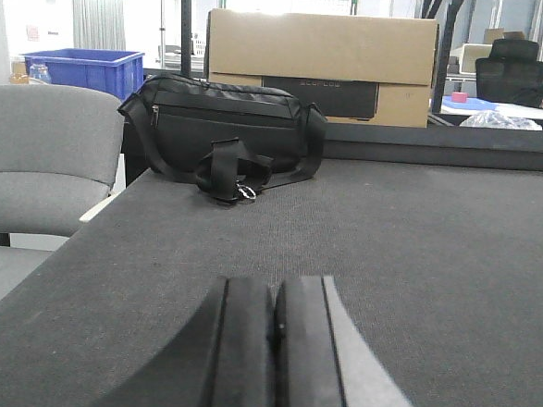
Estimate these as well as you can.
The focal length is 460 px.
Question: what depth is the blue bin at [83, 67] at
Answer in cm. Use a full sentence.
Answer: The estimated depth of the blue bin at [83, 67] from the camera is 142.3 cm.

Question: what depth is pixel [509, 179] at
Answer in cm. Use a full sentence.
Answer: The estimated depth of pixel [509, 179] from the camera is 85.3 cm.

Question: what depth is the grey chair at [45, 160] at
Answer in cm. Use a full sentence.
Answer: The estimated depth of the grey chair at [45, 160] from the camera is 119.3 cm.

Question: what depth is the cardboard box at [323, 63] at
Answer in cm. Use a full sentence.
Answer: The estimated depth of the cardboard box at [323, 63] from the camera is 89.4 cm.

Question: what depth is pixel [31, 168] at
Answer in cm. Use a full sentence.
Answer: The estimated depth of pixel [31, 168] from the camera is 120.2 cm.

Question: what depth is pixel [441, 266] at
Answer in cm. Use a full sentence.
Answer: The estimated depth of pixel [441, 266] from the camera is 50.3 cm.

